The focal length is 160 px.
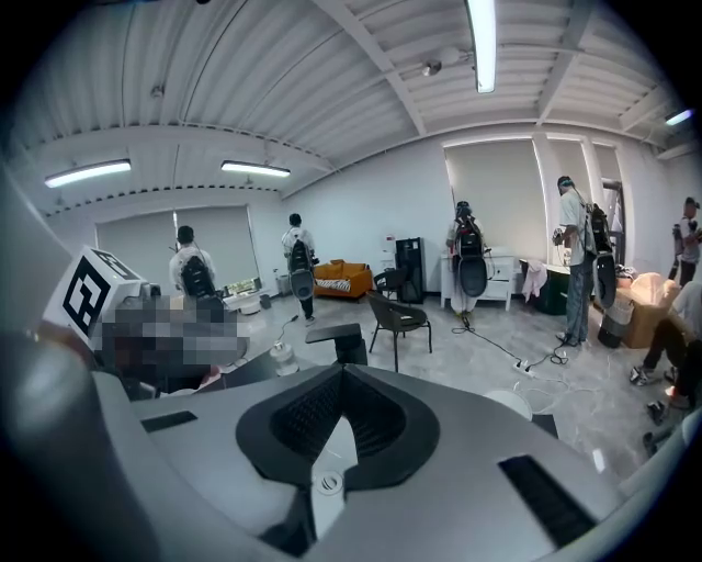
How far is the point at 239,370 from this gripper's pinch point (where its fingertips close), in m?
0.54

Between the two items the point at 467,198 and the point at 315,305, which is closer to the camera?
the point at 467,198

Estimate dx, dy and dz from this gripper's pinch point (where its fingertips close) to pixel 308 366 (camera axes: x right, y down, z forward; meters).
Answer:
(-0.110, 0.193, 0.347)

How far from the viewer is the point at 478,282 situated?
1.58m

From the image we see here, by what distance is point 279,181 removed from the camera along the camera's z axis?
340.8 centimetres

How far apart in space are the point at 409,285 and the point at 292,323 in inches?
77.58

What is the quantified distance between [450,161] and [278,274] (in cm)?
449.2

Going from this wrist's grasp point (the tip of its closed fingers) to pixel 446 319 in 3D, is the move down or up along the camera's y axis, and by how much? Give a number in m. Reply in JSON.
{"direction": "down", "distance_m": 0.415}

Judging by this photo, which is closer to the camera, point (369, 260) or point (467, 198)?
point (467, 198)

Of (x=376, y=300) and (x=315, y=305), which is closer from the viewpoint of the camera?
(x=376, y=300)

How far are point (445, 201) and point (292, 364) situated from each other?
2.92 meters

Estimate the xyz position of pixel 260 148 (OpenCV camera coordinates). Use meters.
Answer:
(-1.238, -1.893, 1.799)

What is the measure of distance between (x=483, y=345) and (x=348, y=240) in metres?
2.85

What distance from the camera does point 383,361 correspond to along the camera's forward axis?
143.7cm

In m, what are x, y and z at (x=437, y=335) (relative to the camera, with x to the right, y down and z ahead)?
(0.974, 0.576, 1.652)

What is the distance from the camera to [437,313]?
2117 mm

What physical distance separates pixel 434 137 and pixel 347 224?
223.6 centimetres

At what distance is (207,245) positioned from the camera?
2941 millimetres

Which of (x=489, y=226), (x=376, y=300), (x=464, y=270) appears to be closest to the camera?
(x=376, y=300)

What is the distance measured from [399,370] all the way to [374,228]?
2.44 m

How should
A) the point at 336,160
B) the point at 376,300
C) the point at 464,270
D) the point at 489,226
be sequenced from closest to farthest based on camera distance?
the point at 376,300 < the point at 464,270 < the point at 489,226 < the point at 336,160

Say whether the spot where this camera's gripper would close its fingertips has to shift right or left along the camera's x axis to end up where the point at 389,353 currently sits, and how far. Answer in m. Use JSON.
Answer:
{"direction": "right", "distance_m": 0.413}

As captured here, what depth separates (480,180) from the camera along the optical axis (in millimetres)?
1904

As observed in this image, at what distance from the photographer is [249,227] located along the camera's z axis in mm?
3610

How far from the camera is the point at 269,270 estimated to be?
13.367 ft

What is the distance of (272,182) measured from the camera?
3.39m

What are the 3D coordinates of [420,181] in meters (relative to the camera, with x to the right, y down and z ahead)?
(1.186, -1.662, 2.351)
